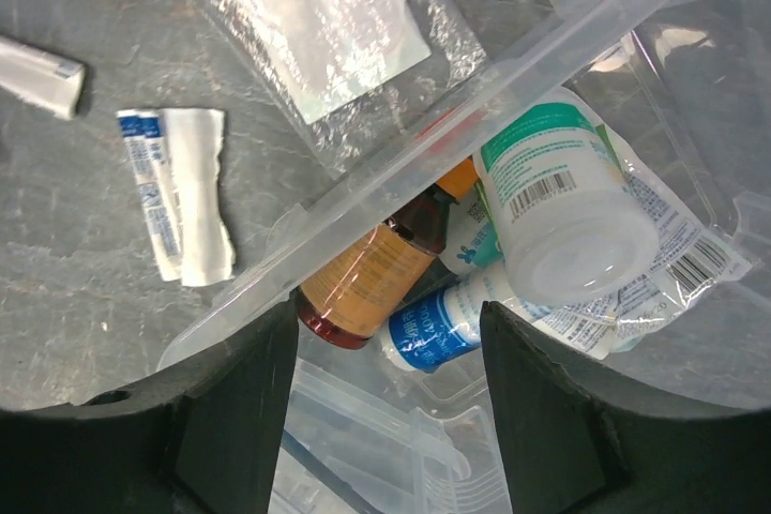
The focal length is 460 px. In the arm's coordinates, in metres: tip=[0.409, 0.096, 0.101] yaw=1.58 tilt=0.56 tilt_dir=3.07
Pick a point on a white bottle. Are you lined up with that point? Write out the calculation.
White bottle: at (576, 230)
Spot straight below the gripper: (384, 274)
Error right in the image ≈ 0.054 m
Error up in the image ≈ 0.029 m
Image right, in the arm's axes = (cos(yaw), sin(yaw)) = (cos(1.58), sin(1.58)) = (-0.009, 1.000)
Image up, in the arm's axes = (-sin(yaw), cos(yaw)) = (-1.000, -0.009)
Move = error right * image right + error up * image up = 0.054 * (-0.009, 1.000) + 0.029 * (-1.000, -0.009) = (-0.029, 0.054) m
New position = tip + move = (0.409, 0.096) + (-0.029, 0.054) = (0.380, 0.150) m
Length of the move = sqrt((-0.029)^2 + 0.054^2) = 0.061 m
Lined up (within 0.02 m)? 0.061 >= 0.02, so no
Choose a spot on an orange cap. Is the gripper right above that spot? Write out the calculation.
Orange cap: at (459, 181)
Spot straight below the gripper: (384, 274)
Error right in the image ≈ 0.032 m
Error up in the image ≈ 0.033 m
Image right, in the arm's axes = (cos(yaw), sin(yaw)) = (cos(1.58), sin(1.58)) = (-0.009, 1.000)
Image up, in the arm's axes = (-sin(yaw), cos(yaw)) = (-1.000, -0.009)
Move = error right * image right + error up * image up = 0.032 * (-0.009, 1.000) + 0.033 * (-1.000, -0.009) = (-0.033, 0.032) m
New position = tip + move = (0.409, 0.096) + (-0.033, 0.032) = (0.376, 0.128) m
Length of the move = sqrt((-0.033)^2 + 0.032^2) = 0.046 m
Lined up (within 0.02 m)? 0.046 >= 0.02, so no
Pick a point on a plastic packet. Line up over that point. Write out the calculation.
Plastic packet: at (359, 63)
Spot straight below the gripper: (384, 274)
Error right in the image ≈ -0.008 m
Error up in the image ≈ 0.080 m
Image right, in the arm's axes = (cos(yaw), sin(yaw)) = (cos(1.58), sin(1.58)) = (-0.009, 1.000)
Image up, in the arm's axes = (-sin(yaw), cos(yaw)) = (-1.000, -0.009)
Move = error right * image right + error up * image up = -0.008 * (-0.009, 1.000) + 0.080 * (-1.000, -0.009) = (-0.080, -0.009) m
New position = tip + move = (0.409, 0.096) + (-0.080, -0.009) = (0.329, 0.087) m
Length of the move = sqrt((-0.080)^2 + (-0.009)^2) = 0.081 m
Lined up already (within 0.02 m)? 0.081 >= 0.02, so no
